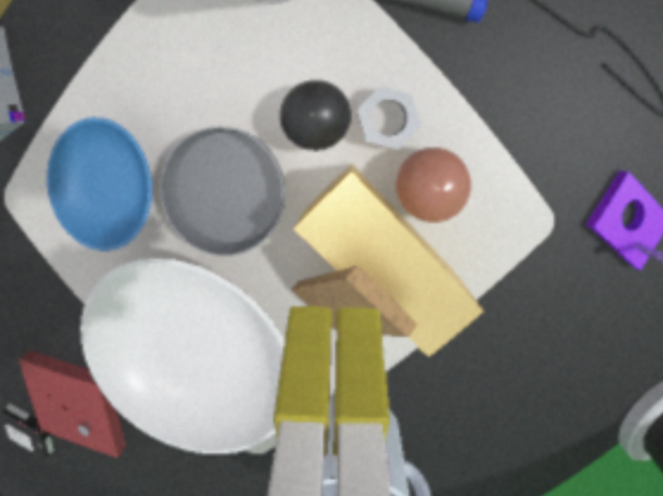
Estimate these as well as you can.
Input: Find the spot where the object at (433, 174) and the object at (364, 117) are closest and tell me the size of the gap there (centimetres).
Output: 0.7 cm
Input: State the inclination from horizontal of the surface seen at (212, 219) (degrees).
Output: 0°
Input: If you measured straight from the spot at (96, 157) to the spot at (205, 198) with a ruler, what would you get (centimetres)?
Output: 8.6 cm
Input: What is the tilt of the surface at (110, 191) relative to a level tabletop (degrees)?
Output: 0°
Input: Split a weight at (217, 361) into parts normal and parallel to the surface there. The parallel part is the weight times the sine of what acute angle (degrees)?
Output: 0°
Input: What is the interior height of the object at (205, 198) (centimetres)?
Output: 1.7 cm
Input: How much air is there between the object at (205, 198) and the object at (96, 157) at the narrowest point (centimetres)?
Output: 0.5 cm
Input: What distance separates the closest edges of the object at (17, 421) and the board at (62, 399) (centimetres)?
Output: 1.1 cm
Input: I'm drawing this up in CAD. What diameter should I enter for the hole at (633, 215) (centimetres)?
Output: 2.3 cm
